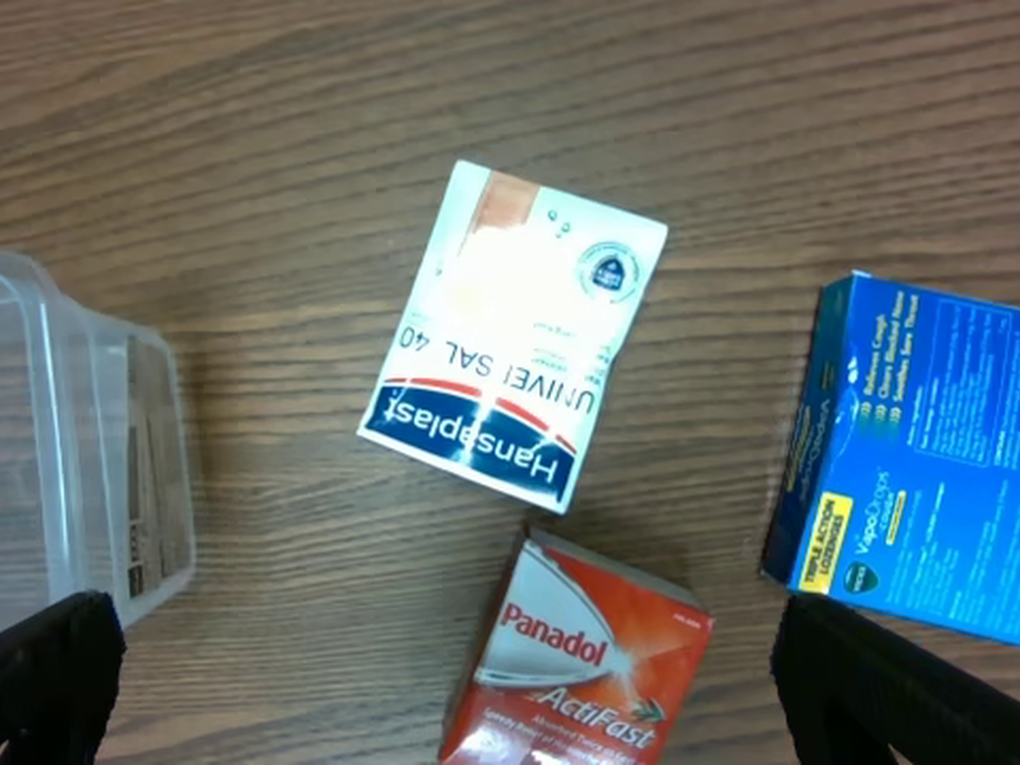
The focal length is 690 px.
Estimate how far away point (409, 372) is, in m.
0.24
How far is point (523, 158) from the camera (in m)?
0.28
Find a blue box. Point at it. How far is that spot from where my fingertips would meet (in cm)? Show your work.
Where the fingertips would meet: at (436, 632), depth ~ 9.5 cm
Blue box: at (946, 383), depth ~ 23.3 cm
Ahead = object depth - fingertip depth = 23.3 - 9.5 = 13.8 cm
Right of the fingertips ~ 17.3 cm
Down from the fingertips ~ -3.4 cm
Distance = sqrt(ahead**2 + right**2 + down**2) = sqrt(13.8**2 + 17.3**2 + (-3.4)**2) = 22.4 cm
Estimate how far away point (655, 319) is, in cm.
27.4
